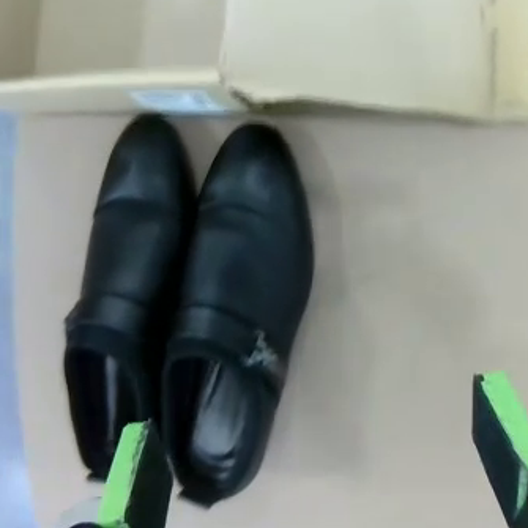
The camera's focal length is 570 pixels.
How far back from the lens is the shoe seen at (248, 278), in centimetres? It's roughly 38.4 centimetres from the lens.
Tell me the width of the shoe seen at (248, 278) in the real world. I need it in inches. It's about 3.4 inches across.
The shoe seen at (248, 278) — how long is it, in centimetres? About 26.9 centimetres, I think.
